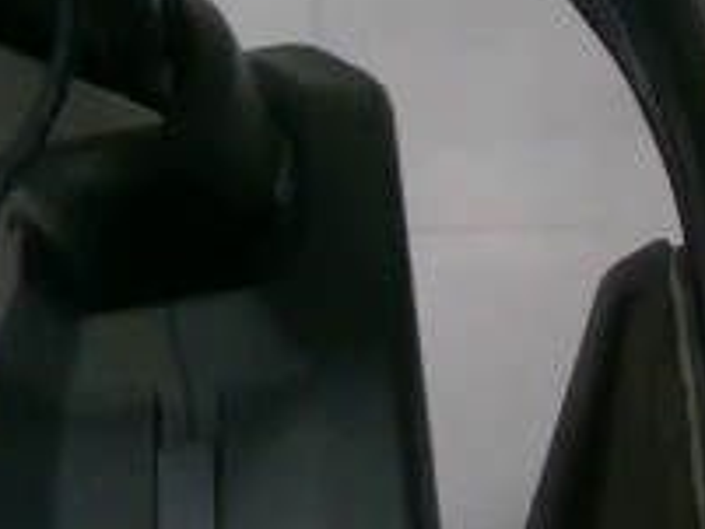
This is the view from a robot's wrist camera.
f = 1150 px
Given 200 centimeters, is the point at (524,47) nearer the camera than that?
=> yes
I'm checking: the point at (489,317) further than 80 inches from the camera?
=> no
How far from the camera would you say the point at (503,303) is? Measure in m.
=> Roughly 1.051 meters.
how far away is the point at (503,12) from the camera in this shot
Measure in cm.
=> It's 121.9 centimeters away.
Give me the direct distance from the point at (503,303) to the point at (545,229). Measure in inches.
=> Best guess: 3.2 inches.
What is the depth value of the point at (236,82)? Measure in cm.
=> 38.3 centimeters from the camera.
